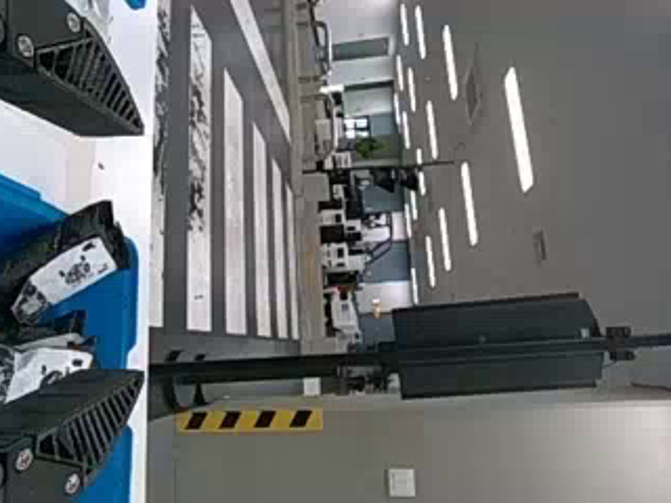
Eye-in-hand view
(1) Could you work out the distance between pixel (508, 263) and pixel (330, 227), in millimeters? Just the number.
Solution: 4183
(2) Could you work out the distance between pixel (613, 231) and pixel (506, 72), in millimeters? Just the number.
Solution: 2508
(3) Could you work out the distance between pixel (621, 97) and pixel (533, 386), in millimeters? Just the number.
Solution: 2180
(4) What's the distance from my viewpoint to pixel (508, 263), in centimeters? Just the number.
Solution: 537.8
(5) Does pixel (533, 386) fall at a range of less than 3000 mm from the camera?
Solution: yes
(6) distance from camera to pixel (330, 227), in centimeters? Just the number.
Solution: 894.5
